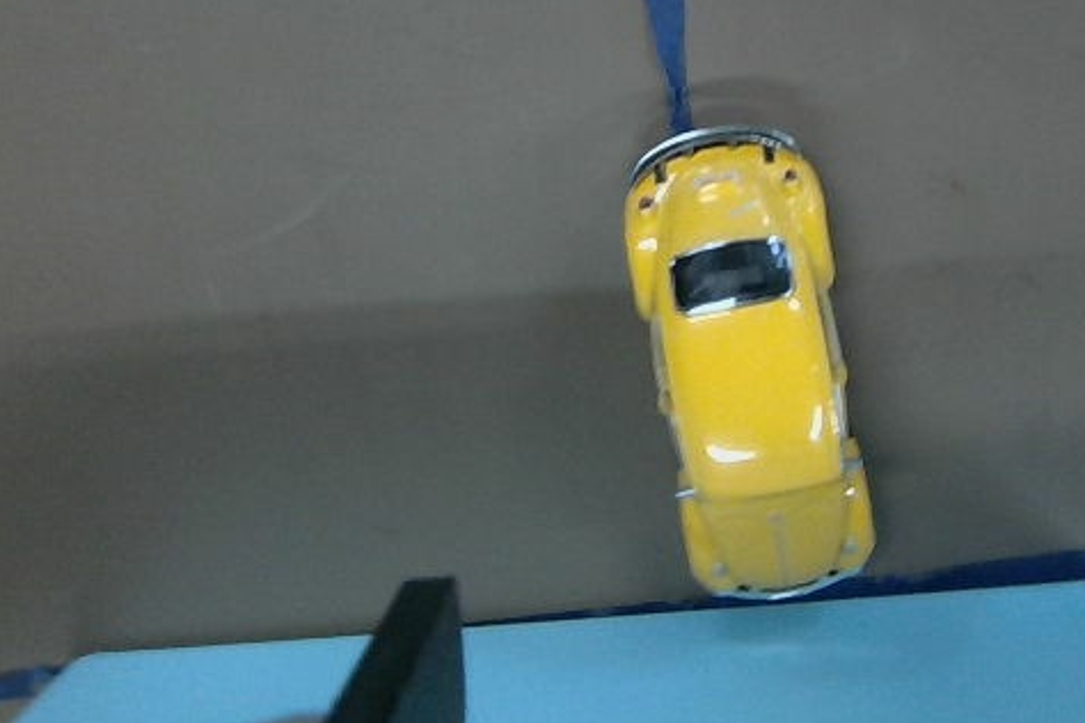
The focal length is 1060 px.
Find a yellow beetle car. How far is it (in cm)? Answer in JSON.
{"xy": [731, 266], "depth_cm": 23.8}
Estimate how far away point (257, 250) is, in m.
0.269
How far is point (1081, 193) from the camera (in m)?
0.266
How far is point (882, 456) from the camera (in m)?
0.287
